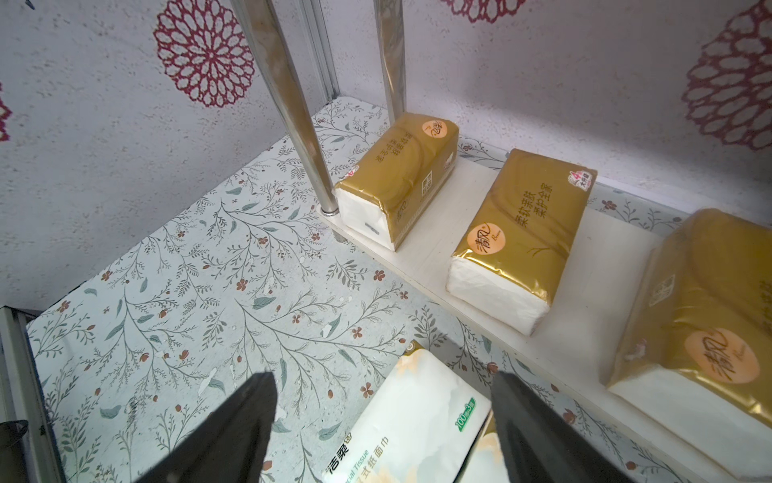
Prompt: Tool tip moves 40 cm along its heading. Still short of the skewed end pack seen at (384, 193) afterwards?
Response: Nope.

